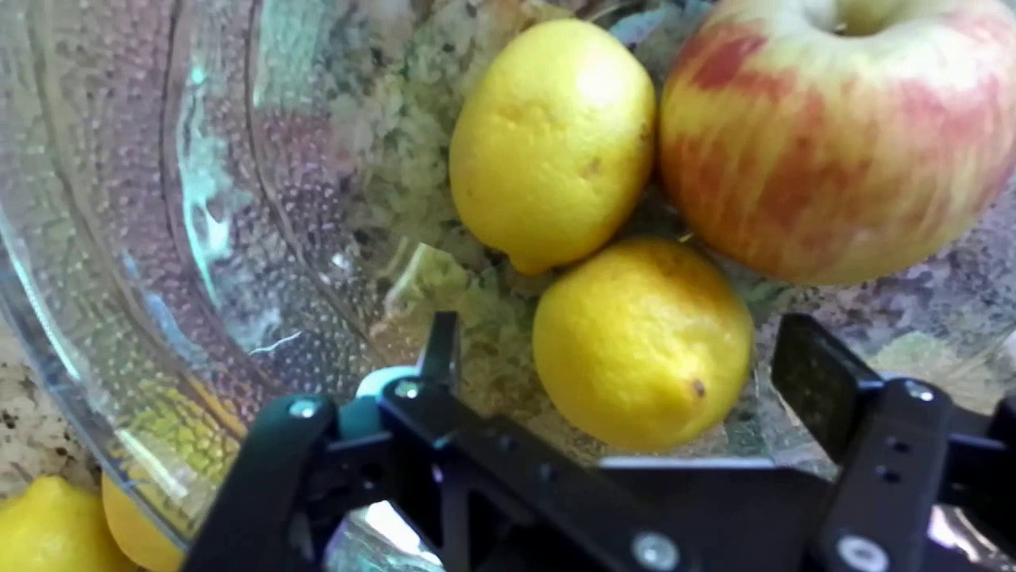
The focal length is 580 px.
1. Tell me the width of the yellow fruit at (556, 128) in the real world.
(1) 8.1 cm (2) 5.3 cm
2
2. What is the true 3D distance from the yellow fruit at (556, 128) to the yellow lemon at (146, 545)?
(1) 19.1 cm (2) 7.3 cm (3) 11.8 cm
1
